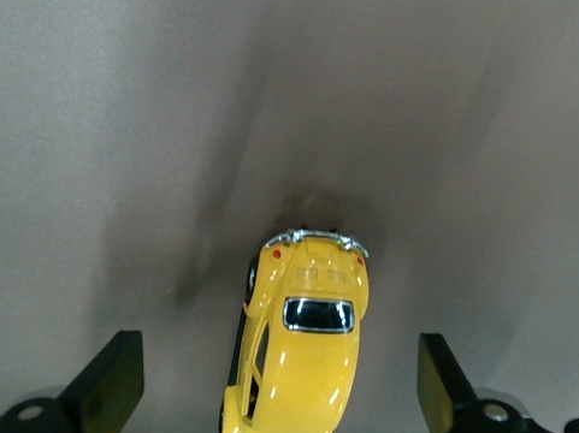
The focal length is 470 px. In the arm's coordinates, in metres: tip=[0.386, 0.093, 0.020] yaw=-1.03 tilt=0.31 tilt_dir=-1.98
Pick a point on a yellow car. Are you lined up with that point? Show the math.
Yellow car: pixel (299, 336)
Going straight down, the gripper lands at: (282, 342)
Gap right in the picture ≈ 0.004 m
Gap up in the picture ≈ 0.009 m
Picture right, in the arm's axes = (cos(yaw), sin(yaw)) = (cos(-1.03), sin(-1.03)) = (0.515, -0.857)
Picture up, in the arm's axes = (-sin(yaw), cos(yaw)) = (0.857, 0.515)
Move = gap right × picture right + gap up × picture up = 0.004 × (0.515, -0.857) + 0.009 × (0.857, 0.515) = (0.010, 0.001) m
Target = tip + move = (0.386, 0.093) + (0.010, 0.001) = (0.396, 0.094) m
Length of the move = √(0.010² + 0.001²) = 0.010 m
Lined up (within 0.02 m)? 0.010 < 0.02, so yes
